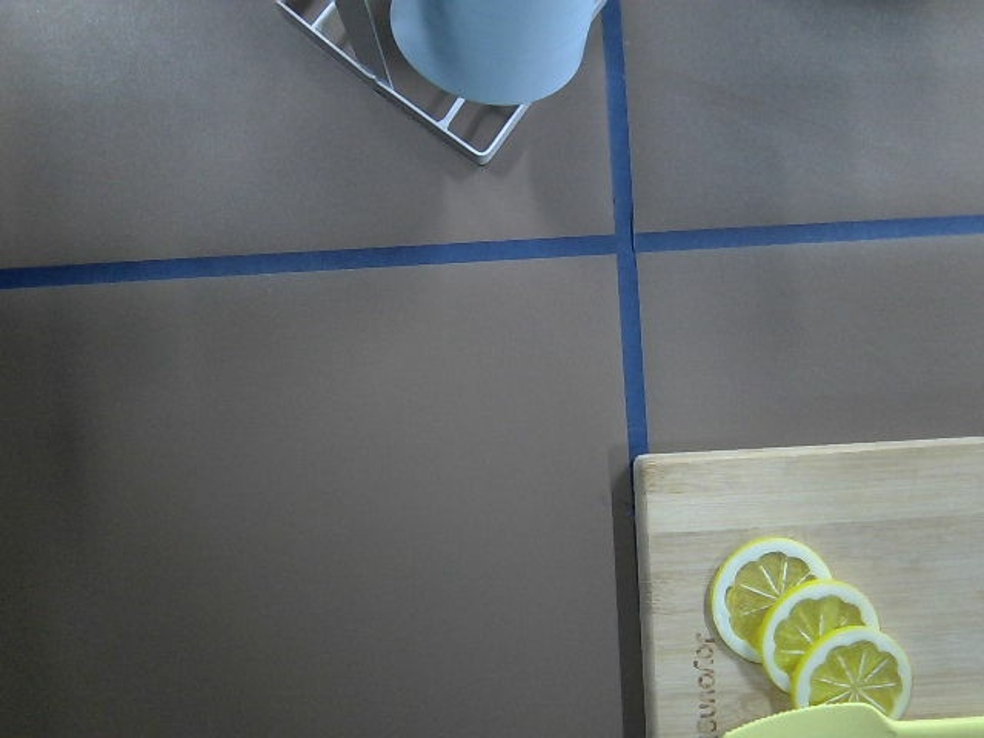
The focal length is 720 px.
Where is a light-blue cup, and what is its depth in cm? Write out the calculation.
Location: (497, 53)
Edge pixels: (403, 52), (581, 52)
Size in the image = 581 - 403 = 178 px
True size ≈ 6.5 cm
Distance = focal length × true size / size in the image = 720 × 6.5 / 178 = 26.3 cm
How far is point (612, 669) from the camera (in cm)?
35.2
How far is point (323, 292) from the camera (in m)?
0.355
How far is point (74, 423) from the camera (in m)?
0.350
